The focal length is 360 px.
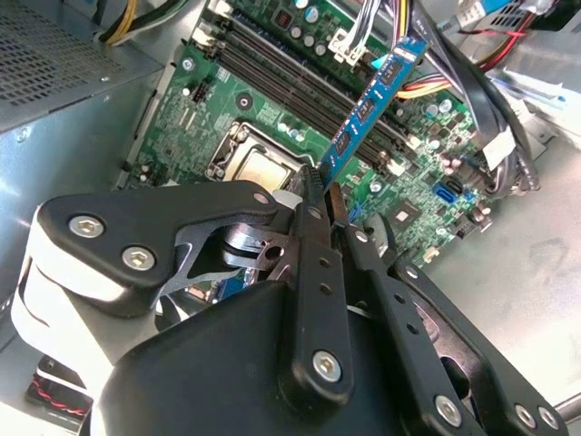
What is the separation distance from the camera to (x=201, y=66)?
238 mm

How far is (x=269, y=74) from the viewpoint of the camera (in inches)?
9.15

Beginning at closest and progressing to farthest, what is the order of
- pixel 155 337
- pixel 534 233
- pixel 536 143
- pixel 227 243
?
pixel 155 337 < pixel 227 243 < pixel 534 233 < pixel 536 143

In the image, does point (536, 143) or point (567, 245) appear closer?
point (567, 245)

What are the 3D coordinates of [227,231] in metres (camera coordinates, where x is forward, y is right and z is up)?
(0.112, -0.019, -0.005)

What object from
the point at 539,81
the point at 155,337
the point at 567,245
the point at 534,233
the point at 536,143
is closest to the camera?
the point at 155,337

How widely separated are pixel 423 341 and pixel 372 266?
33 millimetres

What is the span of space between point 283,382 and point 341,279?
0.117 feet

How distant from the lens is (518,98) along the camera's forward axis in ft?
0.646

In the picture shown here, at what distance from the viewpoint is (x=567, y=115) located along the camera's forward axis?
0.152 m

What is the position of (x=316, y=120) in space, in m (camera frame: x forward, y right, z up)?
(0.245, 0.018, 0.064)

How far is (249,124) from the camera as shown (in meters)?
0.252

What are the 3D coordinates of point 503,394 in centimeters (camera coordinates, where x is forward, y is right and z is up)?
(8.3, 5.0, -4.2)

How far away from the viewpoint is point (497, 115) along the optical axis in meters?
0.175

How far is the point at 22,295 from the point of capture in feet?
0.256

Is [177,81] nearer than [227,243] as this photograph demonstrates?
No

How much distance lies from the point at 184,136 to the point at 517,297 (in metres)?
0.247

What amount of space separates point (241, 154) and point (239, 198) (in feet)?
0.521

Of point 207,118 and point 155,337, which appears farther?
point 207,118

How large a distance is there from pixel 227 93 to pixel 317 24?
0.073 meters

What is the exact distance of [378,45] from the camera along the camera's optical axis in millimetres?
216

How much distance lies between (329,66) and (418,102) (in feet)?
0.213

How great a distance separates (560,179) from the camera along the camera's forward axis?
0.760ft
